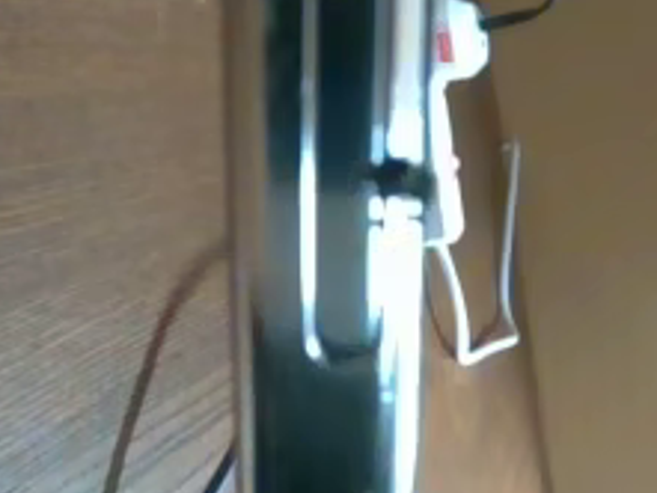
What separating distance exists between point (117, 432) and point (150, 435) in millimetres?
19

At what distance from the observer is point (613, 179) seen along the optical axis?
0.889m

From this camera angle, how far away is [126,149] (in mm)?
306

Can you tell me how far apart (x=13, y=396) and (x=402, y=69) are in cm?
21.0

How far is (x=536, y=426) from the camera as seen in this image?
3.179 feet

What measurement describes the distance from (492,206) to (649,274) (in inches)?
6.57

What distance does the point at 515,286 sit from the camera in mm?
937

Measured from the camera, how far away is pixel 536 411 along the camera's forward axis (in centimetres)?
96.7

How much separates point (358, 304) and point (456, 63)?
52.0 centimetres

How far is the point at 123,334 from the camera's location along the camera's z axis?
0.293 meters

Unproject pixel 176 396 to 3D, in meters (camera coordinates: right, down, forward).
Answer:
(-0.049, 0.049, 0.318)

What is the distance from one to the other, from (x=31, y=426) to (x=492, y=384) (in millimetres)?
582

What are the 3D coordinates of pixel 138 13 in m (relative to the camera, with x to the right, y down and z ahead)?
(-0.063, -0.078, 0.320)

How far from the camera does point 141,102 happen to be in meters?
0.317

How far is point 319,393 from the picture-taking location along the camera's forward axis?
0.061 metres

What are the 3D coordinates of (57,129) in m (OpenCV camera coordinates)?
(-0.076, -0.033, 0.273)

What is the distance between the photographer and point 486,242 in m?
0.824
